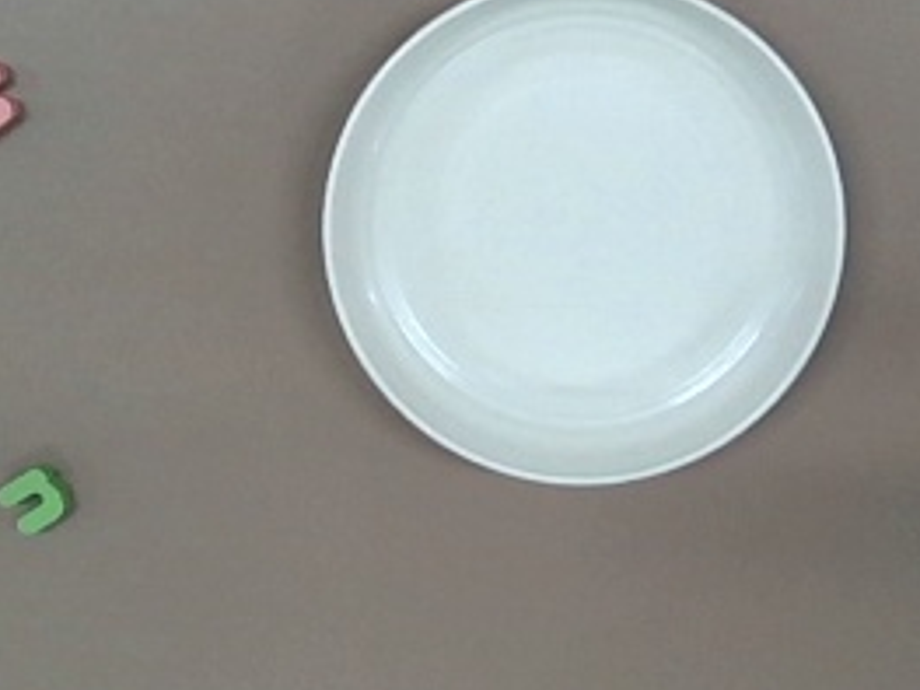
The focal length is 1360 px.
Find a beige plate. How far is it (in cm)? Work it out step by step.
Pixel: (589, 229)
Endpoints: (328, 193), (840, 266)
Apparent size = sqrt((840 - 328)**2 + (266 - 193)**2) = 517 px
Physical size ~ 19.9 cm
Depth = focal length * physical size / apparent size = 1360 * 19.9 / 517 = 52.3 cm
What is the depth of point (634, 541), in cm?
57.0
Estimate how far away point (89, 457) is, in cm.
56.2
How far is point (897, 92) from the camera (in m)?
0.529
